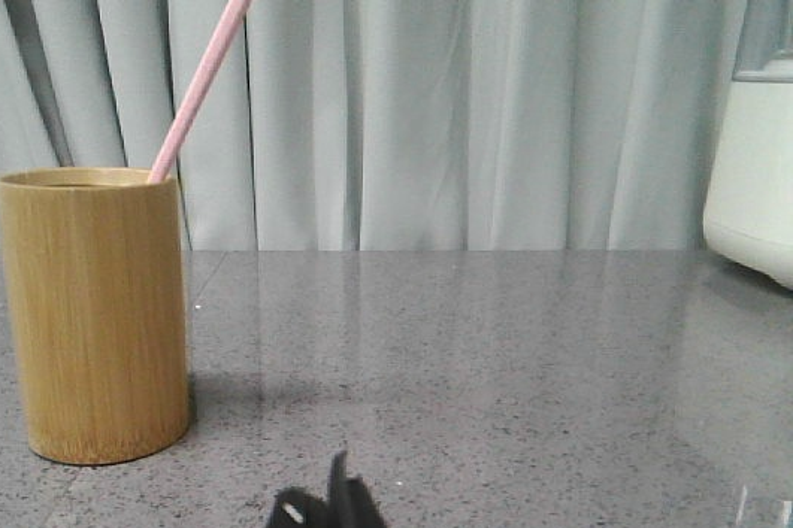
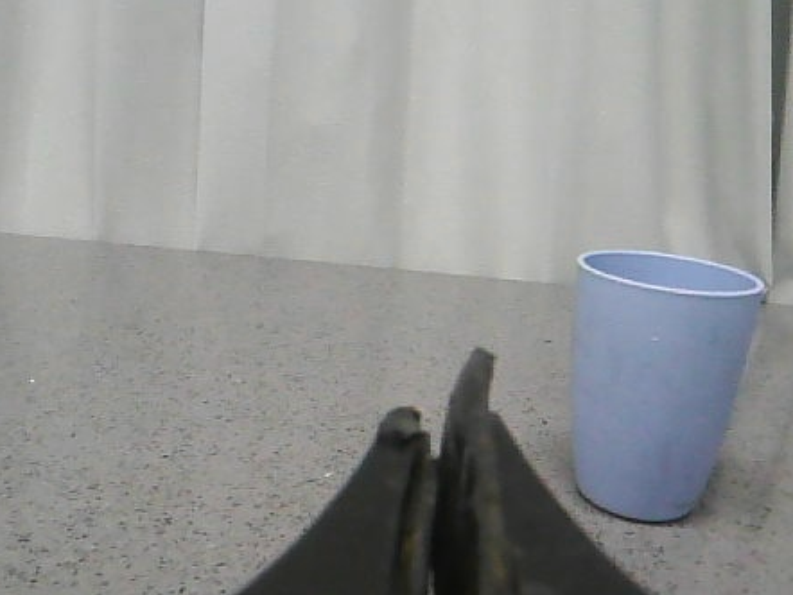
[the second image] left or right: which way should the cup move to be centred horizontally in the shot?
Left
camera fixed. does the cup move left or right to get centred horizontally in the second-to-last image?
Right
